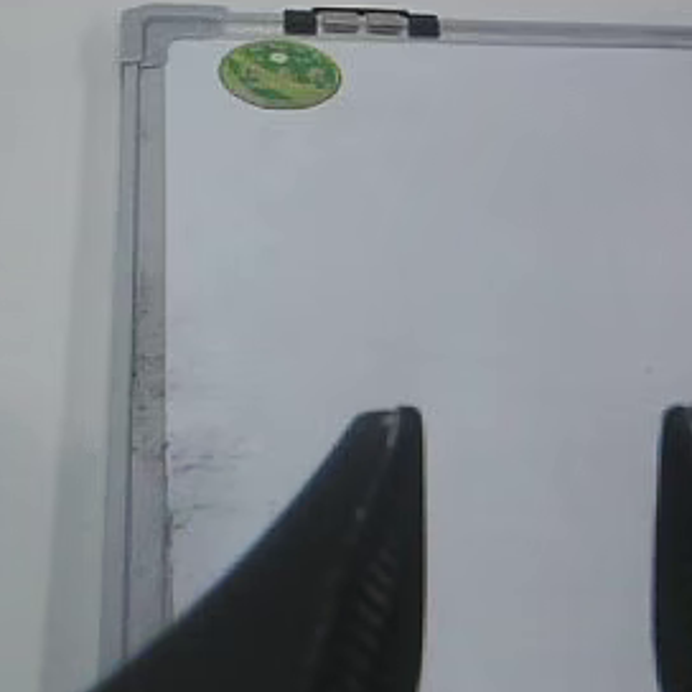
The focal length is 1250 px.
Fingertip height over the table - 24.4 centimeters
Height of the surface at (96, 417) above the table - 0.0 centimeters
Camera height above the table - 34.5 centimeters
